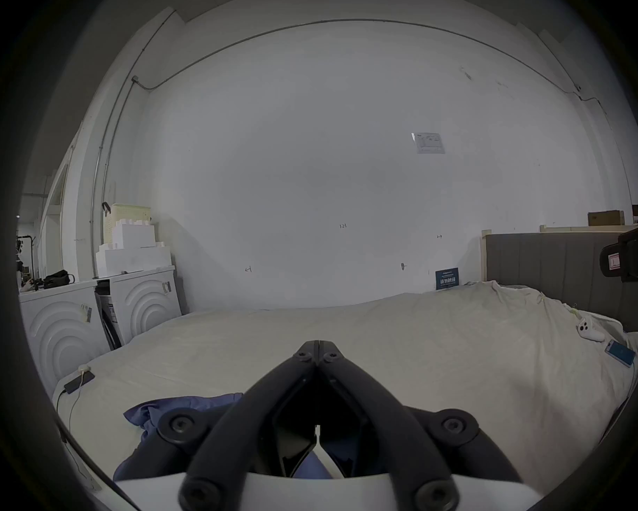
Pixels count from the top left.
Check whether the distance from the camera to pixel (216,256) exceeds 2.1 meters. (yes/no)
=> no
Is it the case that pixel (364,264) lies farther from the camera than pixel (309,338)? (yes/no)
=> yes
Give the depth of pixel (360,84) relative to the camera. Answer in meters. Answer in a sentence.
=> In this image, the depth of pixel (360,84) is roughly 1.08 meters.
